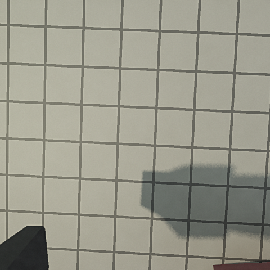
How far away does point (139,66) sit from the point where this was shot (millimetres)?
Approximately 173 millimeters.
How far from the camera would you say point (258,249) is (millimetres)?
Approximately 171 millimeters.
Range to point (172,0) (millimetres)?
Approximately 168 millimeters.
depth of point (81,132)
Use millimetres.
Approximately 180 millimeters.
